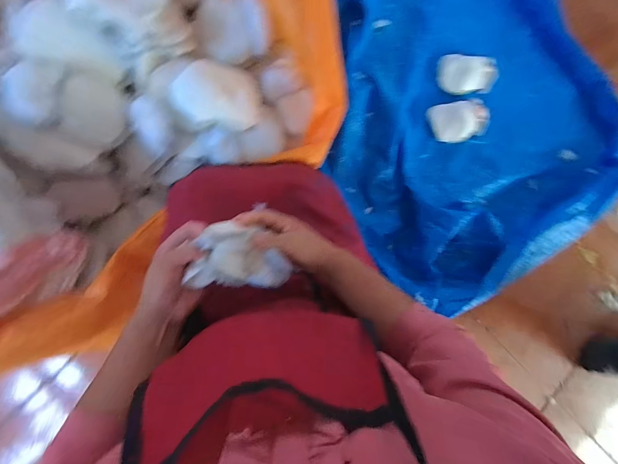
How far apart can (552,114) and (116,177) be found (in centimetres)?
131.5

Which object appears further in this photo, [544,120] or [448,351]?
[544,120]

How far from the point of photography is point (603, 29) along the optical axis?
1158 mm

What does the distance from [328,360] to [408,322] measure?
14.3 cm

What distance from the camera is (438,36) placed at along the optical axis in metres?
0.939

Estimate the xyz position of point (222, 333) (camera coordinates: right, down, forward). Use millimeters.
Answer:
(-89, 104, 290)

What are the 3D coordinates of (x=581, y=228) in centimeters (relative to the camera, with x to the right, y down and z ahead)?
(86.9, -1.1, 89.3)

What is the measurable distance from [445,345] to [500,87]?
996 mm

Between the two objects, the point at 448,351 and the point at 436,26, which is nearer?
the point at 448,351

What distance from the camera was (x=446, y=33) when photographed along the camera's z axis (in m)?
0.939

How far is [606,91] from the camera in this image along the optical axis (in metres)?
0.874

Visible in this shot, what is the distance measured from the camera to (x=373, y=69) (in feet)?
2.931

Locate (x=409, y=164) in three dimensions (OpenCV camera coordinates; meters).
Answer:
(0.322, -0.215, 0.899)

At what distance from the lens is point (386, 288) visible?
38.6 cm

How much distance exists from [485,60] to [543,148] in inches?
13.74

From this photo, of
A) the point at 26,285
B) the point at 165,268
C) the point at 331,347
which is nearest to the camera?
the point at 331,347

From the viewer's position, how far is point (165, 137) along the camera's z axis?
601mm

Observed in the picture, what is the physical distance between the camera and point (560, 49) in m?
0.887

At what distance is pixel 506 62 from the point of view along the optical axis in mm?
924

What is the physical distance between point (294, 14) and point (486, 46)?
0.696m

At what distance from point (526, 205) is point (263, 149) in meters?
0.892

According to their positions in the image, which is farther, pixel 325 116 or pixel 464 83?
pixel 464 83

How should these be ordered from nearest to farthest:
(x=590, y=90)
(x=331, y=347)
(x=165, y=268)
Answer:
(x=331, y=347) < (x=165, y=268) < (x=590, y=90)
